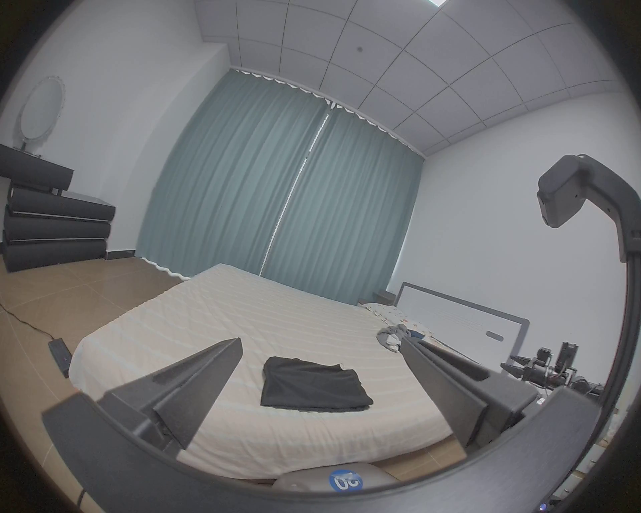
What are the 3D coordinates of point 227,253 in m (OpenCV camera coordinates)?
(-1.050, -0.040, 1.823)

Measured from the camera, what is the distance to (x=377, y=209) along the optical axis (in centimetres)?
221.4

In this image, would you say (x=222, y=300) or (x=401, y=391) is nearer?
(x=401, y=391)

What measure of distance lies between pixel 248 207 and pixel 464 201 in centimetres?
241.5

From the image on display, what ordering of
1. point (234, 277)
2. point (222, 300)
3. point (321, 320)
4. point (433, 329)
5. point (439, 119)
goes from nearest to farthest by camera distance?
point (222, 300), point (321, 320), point (234, 277), point (433, 329), point (439, 119)

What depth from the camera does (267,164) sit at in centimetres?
183.6

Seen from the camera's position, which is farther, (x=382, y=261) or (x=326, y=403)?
(x=382, y=261)

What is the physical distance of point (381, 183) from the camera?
2.198 metres

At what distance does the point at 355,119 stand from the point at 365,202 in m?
1.259

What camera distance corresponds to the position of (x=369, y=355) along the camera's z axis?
30.19 inches

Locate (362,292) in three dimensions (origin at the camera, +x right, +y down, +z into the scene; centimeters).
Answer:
(56.8, 48.6, 228.9)

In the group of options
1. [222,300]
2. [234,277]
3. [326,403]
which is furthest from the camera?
[234,277]

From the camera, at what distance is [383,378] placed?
23.14 inches

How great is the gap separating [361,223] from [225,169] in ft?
5.849

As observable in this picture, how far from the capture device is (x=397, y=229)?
2.316 metres

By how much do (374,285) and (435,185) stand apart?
163.9 cm

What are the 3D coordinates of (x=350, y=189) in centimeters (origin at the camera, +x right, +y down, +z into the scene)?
(38.1, -85.9, 210.3)

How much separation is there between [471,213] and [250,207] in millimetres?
2385

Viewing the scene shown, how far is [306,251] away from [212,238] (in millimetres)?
1101

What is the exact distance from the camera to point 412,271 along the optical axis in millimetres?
1993

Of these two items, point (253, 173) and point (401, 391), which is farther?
point (253, 173)

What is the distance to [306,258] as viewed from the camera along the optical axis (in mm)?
2056

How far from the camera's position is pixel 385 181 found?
7.260 feet
